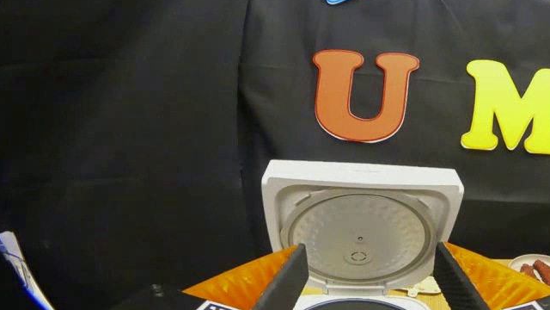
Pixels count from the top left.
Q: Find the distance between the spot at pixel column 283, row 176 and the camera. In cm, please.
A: About 28.0 centimeters
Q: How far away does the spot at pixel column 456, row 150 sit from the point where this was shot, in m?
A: About 0.628 meters
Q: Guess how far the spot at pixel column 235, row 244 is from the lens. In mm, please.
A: About 932 millimeters
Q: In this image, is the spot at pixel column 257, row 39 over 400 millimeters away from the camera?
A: Yes
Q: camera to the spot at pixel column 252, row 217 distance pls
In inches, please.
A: About 37.7 inches
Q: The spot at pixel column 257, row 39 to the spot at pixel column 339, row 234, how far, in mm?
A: About 744 millimeters
